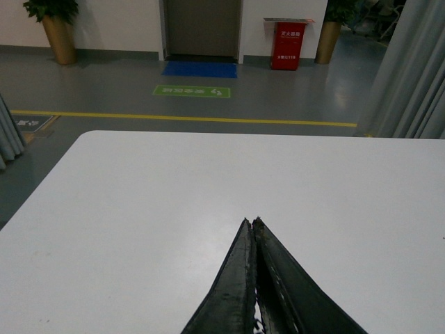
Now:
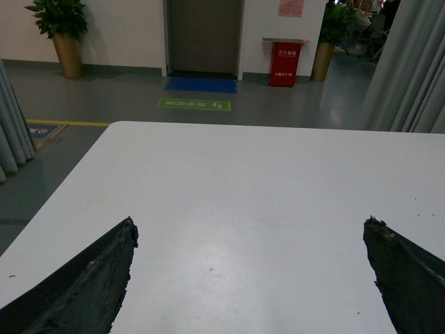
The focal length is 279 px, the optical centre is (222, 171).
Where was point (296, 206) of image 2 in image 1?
hidden
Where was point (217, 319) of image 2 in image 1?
out of view
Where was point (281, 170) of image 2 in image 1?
[275, 191]
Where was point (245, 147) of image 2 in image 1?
[235, 159]
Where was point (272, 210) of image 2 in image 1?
hidden
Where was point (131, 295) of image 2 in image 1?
out of view
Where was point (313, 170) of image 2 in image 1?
[313, 191]
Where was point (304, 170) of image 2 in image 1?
[302, 190]
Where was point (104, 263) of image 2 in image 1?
on the gripper
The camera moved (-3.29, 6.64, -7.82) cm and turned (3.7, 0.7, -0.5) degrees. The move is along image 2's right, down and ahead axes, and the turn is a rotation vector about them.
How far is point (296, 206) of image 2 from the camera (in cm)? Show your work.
Match in image 1: hidden, so can't triangulate
Estimated depth ≈ 44.4 cm
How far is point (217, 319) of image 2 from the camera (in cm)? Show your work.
Match in image 1: out of view, so can't triangulate
Estimated depth ≈ 27.5 cm
